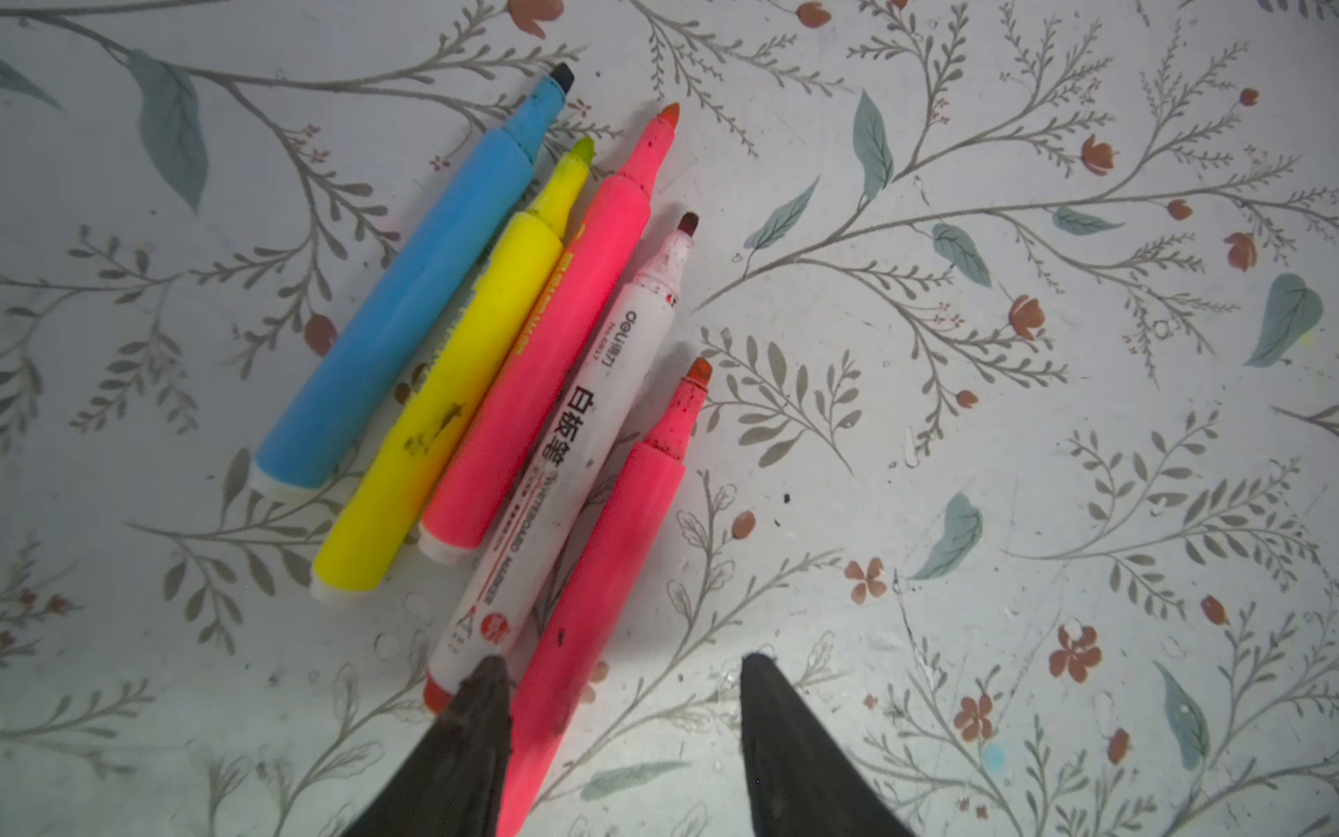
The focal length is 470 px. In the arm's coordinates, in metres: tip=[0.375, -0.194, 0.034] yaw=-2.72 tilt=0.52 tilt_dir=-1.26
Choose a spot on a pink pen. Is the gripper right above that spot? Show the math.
Pink pen: at (588, 612)
Going straight down, the gripper lands at: (620, 633)
Offset right in the picture: about -0.008 m
Offset up in the picture: about 0.006 m
Picture right, in the arm's axes = (cos(yaw), sin(yaw)) = (cos(-2.72), sin(-2.72)) = (-0.912, -0.409)
Picture up, in the arm's axes = (-sin(yaw), cos(yaw)) = (0.409, -0.912)
Move = offset right * picture right + offset up * picture up = -0.008 * (-0.912, -0.409) + 0.006 * (0.409, -0.912) = (0.010, -0.002) m
New position = tip + move = (0.375, -0.194) + (0.010, -0.002) = (0.385, -0.196) m
Distance to move = sqrt(0.010^2 + (-0.002)^2) = 0.010 m
Lined up (within 0.02 m)? 0.010 < 0.02, so yes
